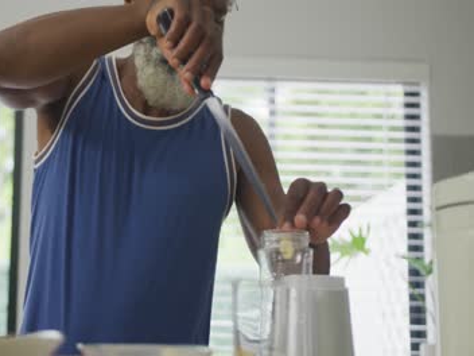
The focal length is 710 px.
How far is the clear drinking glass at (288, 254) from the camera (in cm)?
72.0
